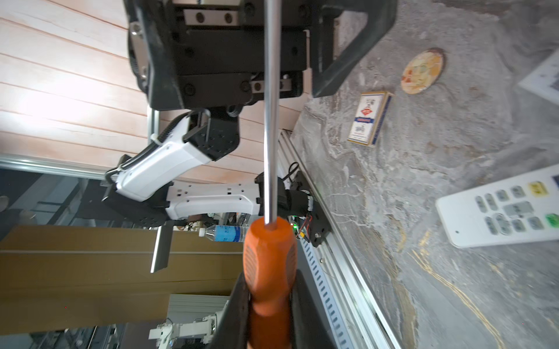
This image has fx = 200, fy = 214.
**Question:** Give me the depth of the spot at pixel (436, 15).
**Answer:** 284 millimetres

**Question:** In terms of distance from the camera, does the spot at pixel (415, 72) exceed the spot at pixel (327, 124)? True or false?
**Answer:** false

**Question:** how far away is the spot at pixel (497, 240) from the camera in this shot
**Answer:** 189 millimetres

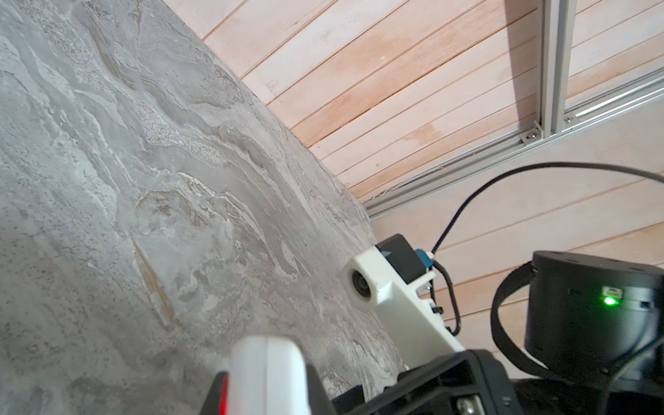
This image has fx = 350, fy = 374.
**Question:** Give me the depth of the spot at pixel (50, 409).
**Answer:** 121 millimetres

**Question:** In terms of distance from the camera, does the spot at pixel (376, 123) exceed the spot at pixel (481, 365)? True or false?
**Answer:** true

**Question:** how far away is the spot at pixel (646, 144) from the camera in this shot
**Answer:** 723 millimetres

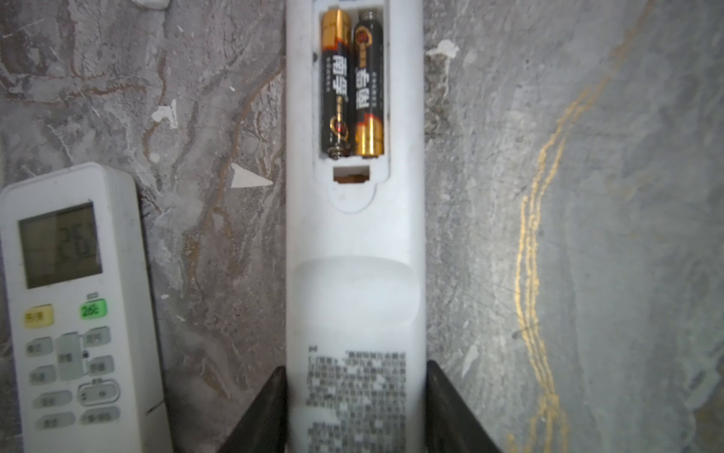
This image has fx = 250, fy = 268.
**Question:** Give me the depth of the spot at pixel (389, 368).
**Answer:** 81 millimetres

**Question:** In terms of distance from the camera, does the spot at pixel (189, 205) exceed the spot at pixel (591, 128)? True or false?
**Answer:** true

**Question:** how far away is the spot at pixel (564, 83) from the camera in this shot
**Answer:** 93 millimetres

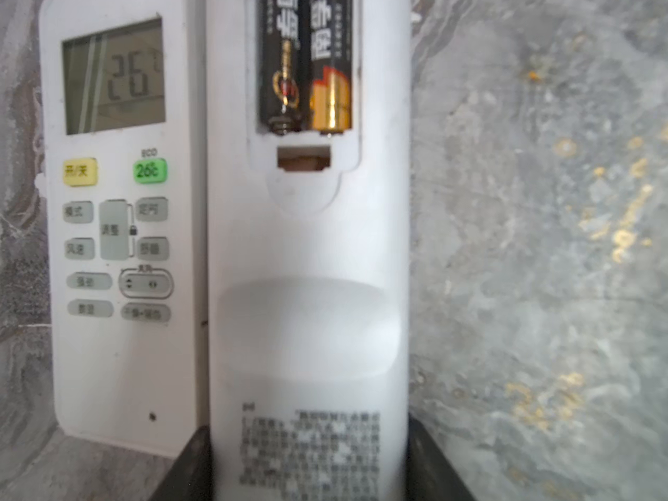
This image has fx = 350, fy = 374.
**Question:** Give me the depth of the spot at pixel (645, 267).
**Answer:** 85 millimetres

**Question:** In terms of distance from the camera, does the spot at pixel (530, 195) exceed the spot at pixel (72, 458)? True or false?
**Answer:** false

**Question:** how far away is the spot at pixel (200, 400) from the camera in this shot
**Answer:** 100 millimetres

